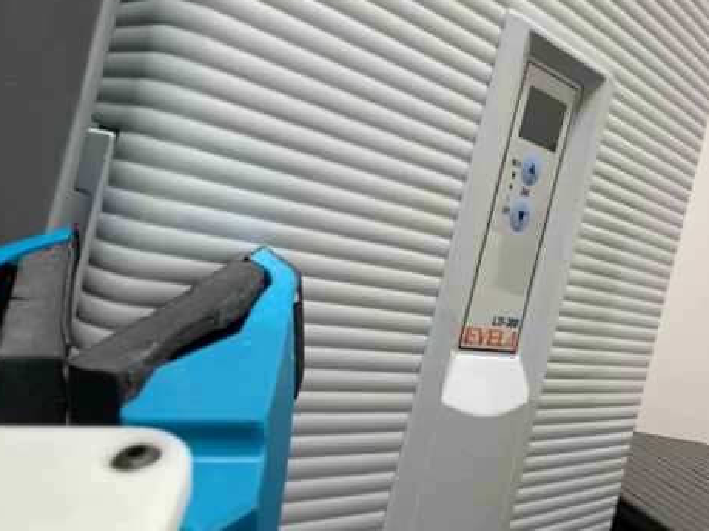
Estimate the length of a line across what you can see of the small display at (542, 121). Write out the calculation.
True size ≈ 2.0 cm
Edge pixels: (536, 144), (549, 96)
Size in pixels = √((549 − 536)² + (144 − 96)²) = 50 px
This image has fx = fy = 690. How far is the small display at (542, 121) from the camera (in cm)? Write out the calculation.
Depth = focal length × true size ÷ size in pixels = 690 × 2.0 ÷ 50 = 27.6 cm
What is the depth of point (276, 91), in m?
0.196
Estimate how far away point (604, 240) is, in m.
0.317
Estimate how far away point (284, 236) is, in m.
0.203
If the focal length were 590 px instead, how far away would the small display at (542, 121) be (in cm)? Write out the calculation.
Depth = focal length × true size ÷ size in pixels = 590 × 2.0 ÷ 50 = 23.6 cm
